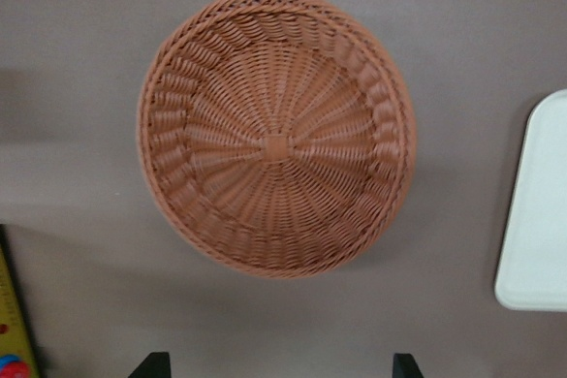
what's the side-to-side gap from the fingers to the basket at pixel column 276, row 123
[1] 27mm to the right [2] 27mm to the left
[2]
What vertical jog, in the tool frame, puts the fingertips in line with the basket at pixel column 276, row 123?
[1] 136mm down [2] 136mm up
[2]
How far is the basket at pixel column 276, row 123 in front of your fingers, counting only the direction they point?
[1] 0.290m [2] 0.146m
[1]
